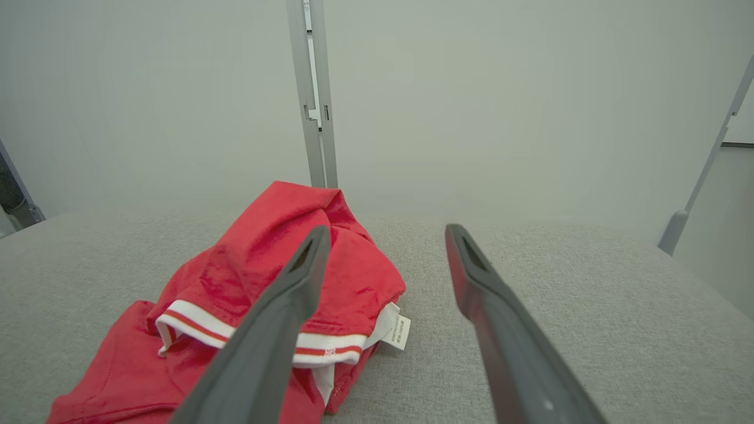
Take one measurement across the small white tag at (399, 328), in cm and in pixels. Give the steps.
Actual size ≈ 2.7 cm
Endpoints: (392, 345), (405, 317)
Size in the image = √((405 - 392)² + (345 - 317)²) = 31 px
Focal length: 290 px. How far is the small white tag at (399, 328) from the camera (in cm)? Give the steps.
Depth = focal length · actual size / size in the image = 290 · 2.7 / 31 = 25.3 cm
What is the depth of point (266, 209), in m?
0.217
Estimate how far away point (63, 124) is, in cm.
78.7
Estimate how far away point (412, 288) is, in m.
0.303
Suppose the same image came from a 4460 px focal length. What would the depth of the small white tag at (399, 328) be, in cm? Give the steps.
Depth = focal length · actual size / size in the image = 4460 · 2.7 / 31 = 388.5 cm
